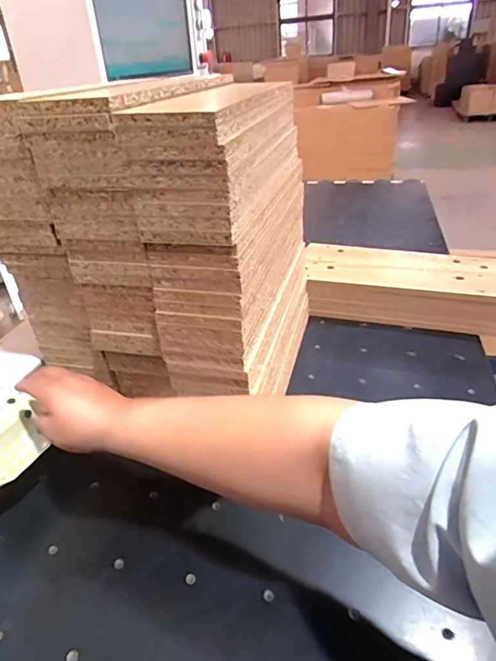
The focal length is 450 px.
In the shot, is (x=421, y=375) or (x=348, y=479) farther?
(x=421, y=375)

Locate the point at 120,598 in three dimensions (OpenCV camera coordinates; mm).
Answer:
(-118, 250, 418)

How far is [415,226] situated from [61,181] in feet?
3.055

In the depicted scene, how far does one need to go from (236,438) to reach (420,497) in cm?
14.7

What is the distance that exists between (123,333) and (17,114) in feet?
0.749

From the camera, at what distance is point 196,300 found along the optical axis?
1.452 feet

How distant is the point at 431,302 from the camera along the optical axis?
0.733m

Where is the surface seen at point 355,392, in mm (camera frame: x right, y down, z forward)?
(158, 90, 653)

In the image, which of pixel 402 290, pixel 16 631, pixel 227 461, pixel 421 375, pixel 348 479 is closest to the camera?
pixel 348 479

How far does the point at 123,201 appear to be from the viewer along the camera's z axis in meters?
0.409

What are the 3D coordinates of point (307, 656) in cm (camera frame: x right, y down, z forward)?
(4.8, 26.4, 36.4)

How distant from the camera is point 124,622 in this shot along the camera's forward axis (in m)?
0.398

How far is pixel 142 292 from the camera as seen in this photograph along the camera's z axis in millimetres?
466

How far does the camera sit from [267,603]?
0.401 meters

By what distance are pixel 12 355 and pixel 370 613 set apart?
0.509m

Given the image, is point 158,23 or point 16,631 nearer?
point 16,631

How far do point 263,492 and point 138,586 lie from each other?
0.607 ft

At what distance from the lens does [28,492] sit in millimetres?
526

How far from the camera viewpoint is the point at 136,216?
1.360ft

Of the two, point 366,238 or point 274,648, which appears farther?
point 366,238

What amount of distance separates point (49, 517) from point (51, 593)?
88 millimetres

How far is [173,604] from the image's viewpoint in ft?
1.346

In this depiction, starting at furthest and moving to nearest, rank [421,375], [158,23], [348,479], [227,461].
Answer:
1. [158,23]
2. [421,375]
3. [227,461]
4. [348,479]
